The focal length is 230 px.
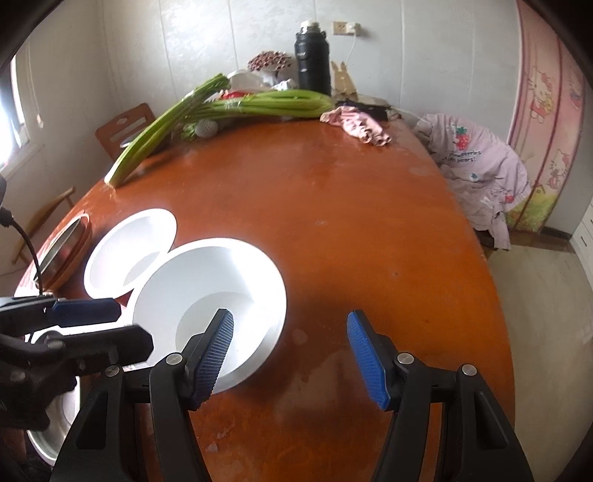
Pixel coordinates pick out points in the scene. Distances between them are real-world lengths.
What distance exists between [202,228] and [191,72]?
118.6 centimetres

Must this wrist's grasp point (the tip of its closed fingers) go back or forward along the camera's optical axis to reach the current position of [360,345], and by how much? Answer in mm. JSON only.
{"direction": "back", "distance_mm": 30}

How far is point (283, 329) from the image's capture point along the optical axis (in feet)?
0.559

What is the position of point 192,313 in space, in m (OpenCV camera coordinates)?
(-0.082, 0.049, 0.171)

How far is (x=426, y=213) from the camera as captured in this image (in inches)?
9.80

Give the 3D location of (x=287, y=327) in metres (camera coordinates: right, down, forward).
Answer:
(-0.004, 0.057, 0.172)

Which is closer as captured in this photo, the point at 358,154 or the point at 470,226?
the point at 470,226

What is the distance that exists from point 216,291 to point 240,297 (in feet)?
0.071

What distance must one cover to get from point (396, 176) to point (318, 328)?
0.867ft

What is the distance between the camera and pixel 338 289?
19.1cm

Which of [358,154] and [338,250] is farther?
[358,154]

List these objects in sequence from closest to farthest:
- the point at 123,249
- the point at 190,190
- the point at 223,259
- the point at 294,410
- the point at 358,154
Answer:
the point at 294,410, the point at 223,259, the point at 123,249, the point at 190,190, the point at 358,154

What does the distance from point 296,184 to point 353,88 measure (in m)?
0.685

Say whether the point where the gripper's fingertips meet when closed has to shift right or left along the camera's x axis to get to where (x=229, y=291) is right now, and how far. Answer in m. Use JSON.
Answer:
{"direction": "left", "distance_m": 0.053}

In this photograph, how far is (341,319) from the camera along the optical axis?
17.2 centimetres

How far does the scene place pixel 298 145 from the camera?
1.323ft

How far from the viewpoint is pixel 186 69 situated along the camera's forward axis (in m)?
0.830

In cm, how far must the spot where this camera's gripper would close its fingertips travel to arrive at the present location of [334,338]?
5.2

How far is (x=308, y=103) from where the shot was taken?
1.603 ft

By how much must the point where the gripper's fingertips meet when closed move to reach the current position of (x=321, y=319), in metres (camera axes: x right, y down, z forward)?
(0.022, 0.015, 0.045)

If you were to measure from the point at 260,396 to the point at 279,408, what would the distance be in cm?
1.6

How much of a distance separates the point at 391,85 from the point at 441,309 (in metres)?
1.125

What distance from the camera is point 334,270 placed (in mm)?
205

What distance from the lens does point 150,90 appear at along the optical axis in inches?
35.48

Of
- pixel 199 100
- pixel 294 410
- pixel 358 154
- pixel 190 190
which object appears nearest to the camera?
pixel 294 410

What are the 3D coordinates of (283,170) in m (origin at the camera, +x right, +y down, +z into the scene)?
(-0.014, -0.128, 0.337)

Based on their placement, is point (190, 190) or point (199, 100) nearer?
point (190, 190)
